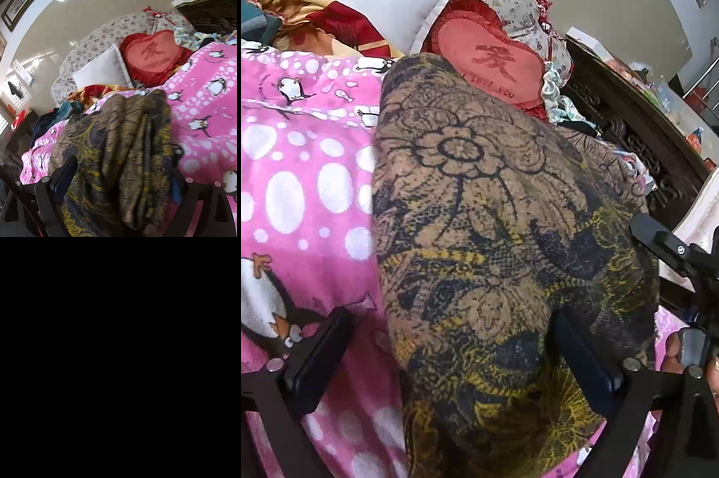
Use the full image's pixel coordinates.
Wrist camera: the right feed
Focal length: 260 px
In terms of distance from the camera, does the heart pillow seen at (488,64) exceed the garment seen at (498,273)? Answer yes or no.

Yes.

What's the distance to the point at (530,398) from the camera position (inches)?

The depth is 3.3 inches.

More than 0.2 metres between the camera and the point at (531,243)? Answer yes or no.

No.

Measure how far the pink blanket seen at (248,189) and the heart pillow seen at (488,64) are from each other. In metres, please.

Straight line: 0.634 metres.

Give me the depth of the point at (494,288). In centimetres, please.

8.8 centimetres.

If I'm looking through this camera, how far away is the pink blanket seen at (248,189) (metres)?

The depth is 0.071 metres.

